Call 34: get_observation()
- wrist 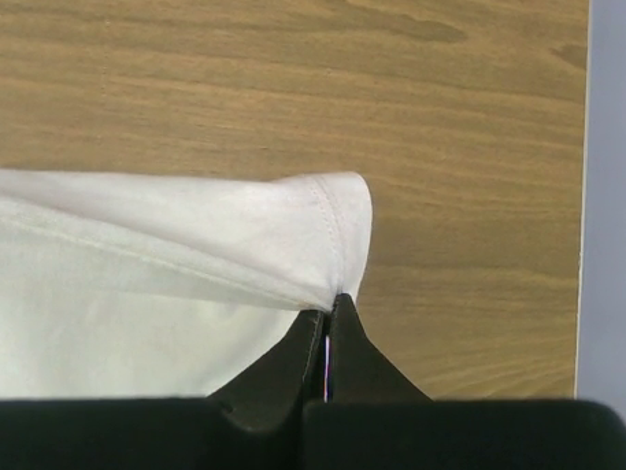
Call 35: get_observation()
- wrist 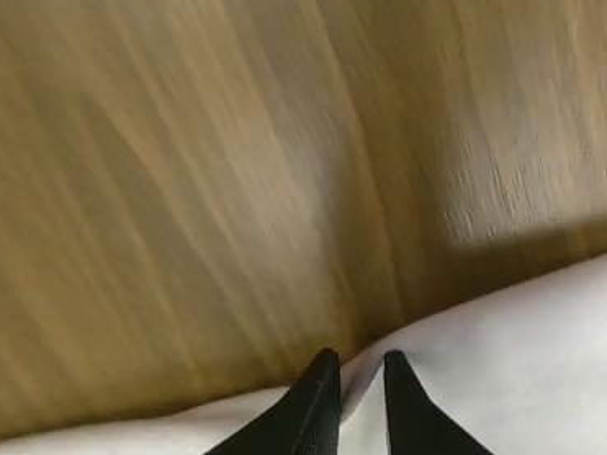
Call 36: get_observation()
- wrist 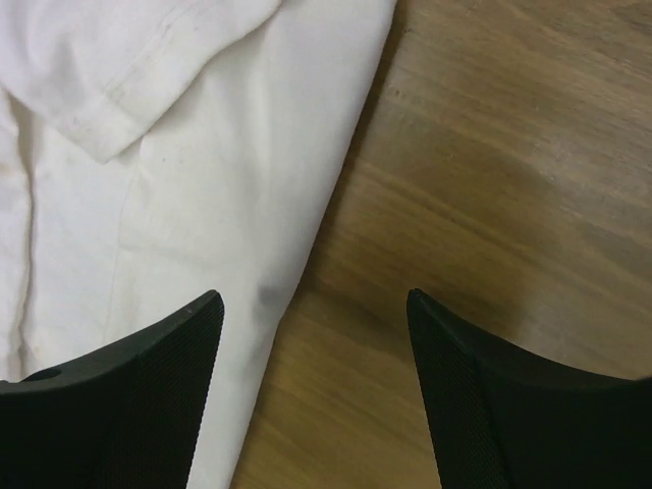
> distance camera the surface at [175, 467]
106 millimetres
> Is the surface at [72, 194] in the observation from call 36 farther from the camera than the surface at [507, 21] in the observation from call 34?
no
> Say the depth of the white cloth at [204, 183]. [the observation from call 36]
173 millimetres
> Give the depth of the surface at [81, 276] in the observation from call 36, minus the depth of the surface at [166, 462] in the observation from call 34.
187 millimetres
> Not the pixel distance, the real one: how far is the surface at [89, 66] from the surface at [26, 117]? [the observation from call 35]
20 millimetres
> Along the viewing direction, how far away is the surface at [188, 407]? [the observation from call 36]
115 millimetres
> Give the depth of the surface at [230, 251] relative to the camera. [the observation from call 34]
190 millimetres
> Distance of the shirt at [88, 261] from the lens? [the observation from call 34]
180 millimetres
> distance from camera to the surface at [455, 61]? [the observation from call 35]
128 millimetres
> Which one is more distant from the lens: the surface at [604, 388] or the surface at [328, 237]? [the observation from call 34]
the surface at [604, 388]
